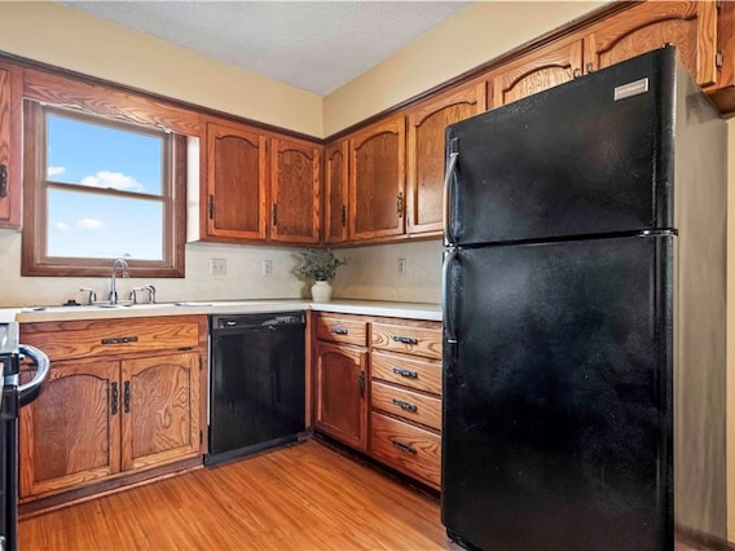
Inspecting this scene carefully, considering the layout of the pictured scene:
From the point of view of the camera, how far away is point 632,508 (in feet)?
3.94

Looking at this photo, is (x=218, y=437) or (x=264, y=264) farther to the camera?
(x=264, y=264)

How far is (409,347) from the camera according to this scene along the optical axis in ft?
7.04

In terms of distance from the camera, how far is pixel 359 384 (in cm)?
246

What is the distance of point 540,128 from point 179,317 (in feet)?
6.39

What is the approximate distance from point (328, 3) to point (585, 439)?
2.34 meters

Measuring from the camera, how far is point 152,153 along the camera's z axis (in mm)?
2819

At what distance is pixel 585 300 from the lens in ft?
4.23

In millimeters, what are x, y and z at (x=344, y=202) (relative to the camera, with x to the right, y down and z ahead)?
(-163, -523, 3069)

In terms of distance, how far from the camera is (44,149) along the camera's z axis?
7.91 feet

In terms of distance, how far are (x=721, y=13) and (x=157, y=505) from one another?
2.97 m

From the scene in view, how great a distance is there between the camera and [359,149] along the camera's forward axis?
2984 millimetres

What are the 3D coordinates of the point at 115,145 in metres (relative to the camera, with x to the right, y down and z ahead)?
(-1.58, -0.82, 2.68)

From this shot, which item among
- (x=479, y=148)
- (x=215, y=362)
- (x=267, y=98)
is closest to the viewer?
(x=479, y=148)

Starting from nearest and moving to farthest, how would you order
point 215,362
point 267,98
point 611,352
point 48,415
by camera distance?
point 611,352 → point 48,415 → point 215,362 → point 267,98

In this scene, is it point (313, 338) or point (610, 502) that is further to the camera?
point (313, 338)

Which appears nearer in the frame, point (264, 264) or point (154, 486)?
point (154, 486)

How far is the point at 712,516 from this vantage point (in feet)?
4.85

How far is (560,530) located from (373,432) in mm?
1159

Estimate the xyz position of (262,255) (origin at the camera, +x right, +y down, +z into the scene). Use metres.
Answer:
(-0.81, -0.15, 3.26)

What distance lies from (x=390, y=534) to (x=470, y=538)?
1.16 feet

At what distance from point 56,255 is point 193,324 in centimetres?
91

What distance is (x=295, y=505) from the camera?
2.00m
